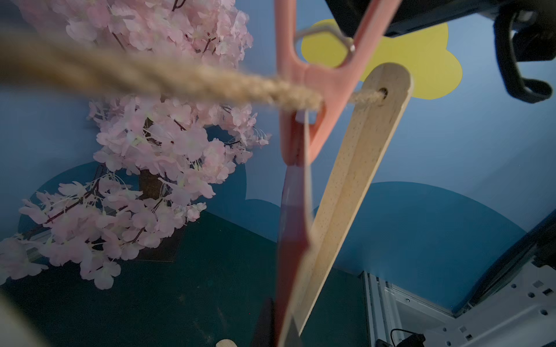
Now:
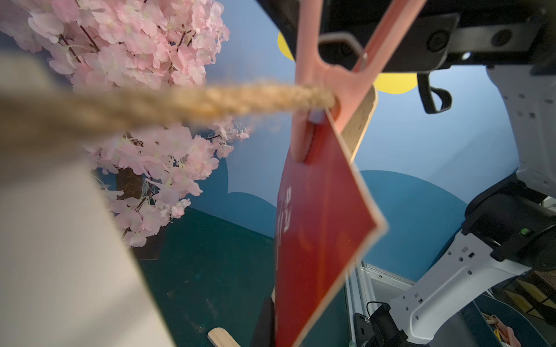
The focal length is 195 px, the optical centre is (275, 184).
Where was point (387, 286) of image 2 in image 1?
[416, 312]
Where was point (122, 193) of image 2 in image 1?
[141, 193]
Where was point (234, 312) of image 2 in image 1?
[245, 324]
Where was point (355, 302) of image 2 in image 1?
[377, 327]
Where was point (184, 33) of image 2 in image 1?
[209, 41]
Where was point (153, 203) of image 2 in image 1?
[170, 205]
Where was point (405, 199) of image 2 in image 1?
[438, 216]
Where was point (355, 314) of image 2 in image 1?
[378, 341]
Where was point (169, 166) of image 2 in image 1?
[184, 167]
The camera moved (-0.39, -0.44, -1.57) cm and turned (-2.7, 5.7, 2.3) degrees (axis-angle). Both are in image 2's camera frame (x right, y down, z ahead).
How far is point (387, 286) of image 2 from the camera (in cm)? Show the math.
Match in image 1: (416, 312)
Lens distortion: small, but non-square pixels can throw off triangulation
Depth ≈ 63.0 cm
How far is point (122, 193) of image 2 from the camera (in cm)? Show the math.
Match in image 1: (141, 193)
Lens distortion: small
With the camera's turn undone = (141, 193) rotated by (2.7, -5.7, -2.3) degrees = (111, 190)
Shift in x = 111 - 122 = -11 px
Pixels from centre = 111 - 275 = -164 px
Depth = (focal length × move right - pixels from centre × move ahead) / shift = (195 × (-0.39) - (-164) × (-1.57)) / (-11) = (-76.05 - 257.48) / (-11) = -333.53 / (-11) = 30.3 cm
